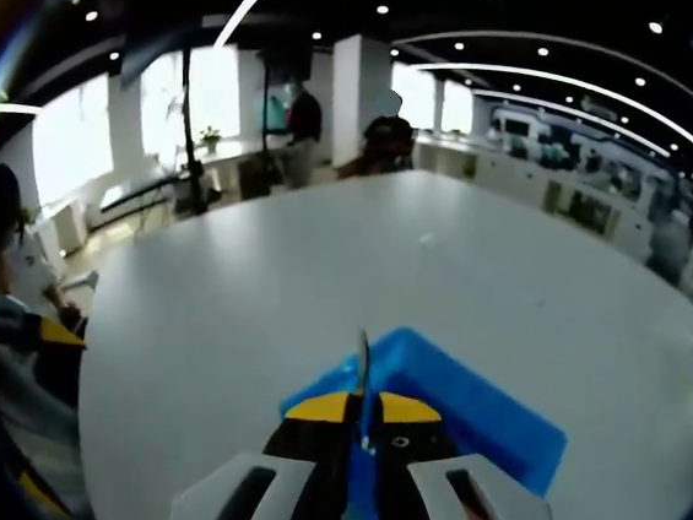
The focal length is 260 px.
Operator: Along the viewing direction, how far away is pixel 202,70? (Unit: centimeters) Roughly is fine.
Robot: about 260 cm
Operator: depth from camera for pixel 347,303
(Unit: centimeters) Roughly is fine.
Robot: about 31 cm
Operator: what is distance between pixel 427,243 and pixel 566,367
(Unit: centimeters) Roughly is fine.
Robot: about 32 cm
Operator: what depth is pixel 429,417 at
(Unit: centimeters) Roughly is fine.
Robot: about 8 cm
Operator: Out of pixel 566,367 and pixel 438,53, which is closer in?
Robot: pixel 566,367
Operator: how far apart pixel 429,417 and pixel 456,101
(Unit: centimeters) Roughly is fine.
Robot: about 584 cm
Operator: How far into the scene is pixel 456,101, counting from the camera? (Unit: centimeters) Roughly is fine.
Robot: about 430 cm
